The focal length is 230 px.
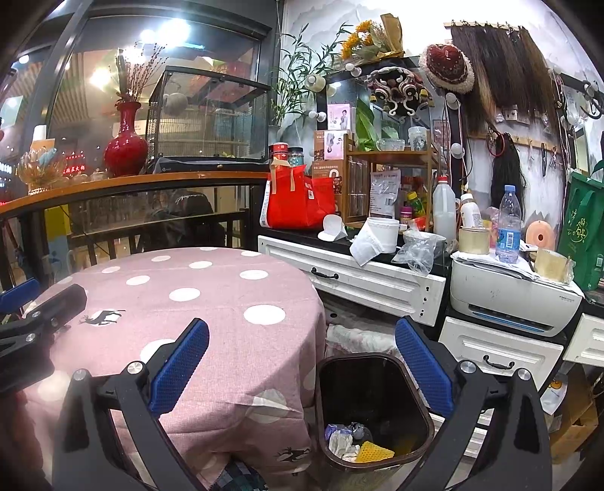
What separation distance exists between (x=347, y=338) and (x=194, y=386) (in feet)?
2.038

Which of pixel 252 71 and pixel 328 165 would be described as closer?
pixel 328 165

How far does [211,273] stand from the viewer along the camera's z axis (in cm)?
58.1

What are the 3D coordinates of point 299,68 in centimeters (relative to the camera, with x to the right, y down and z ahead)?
(-2.4, -111.3, 107.1)

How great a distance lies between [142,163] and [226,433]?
1115 mm

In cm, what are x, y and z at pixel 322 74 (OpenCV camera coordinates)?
(10.9, -101.0, 101.5)

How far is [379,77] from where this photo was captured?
2.358ft

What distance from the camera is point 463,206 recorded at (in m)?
0.543

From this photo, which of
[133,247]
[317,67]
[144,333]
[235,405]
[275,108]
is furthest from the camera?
[275,108]

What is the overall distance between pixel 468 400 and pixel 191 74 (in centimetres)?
125.0

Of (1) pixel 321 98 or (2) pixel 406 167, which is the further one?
(1) pixel 321 98

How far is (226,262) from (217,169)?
18.98 inches

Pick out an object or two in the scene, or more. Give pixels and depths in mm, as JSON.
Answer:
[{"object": "bin", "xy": [372, 412], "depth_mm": 538}]

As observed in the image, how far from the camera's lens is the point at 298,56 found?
1032mm

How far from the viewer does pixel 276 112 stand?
4.165ft

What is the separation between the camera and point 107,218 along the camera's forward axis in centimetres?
104.1

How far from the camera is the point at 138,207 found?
48.48 inches

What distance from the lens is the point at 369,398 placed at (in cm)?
53.5
